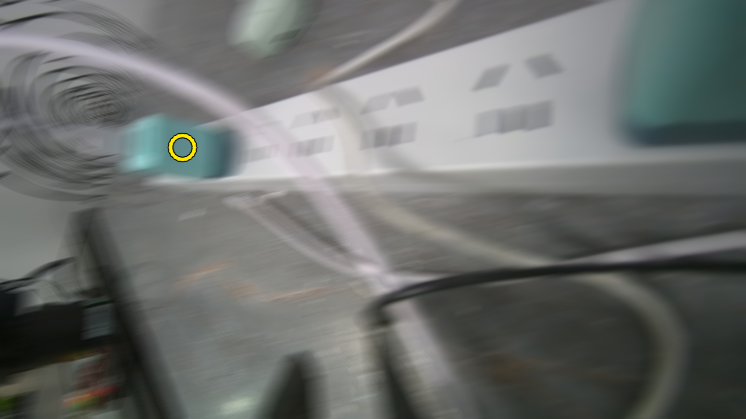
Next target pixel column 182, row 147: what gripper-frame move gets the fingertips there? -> Left 10.3 cm; up 4.8 cm; forward 10.5 cm.
